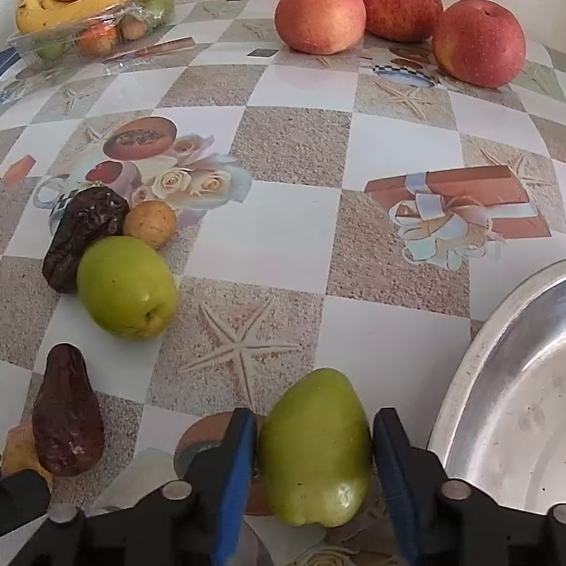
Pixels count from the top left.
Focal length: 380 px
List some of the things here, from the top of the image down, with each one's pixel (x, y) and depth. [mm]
- dark red dried date: [95, 213]; 152 mm
- small brown longan: [152, 222]; 159 mm
- dark red dried date: [68, 429]; 112 mm

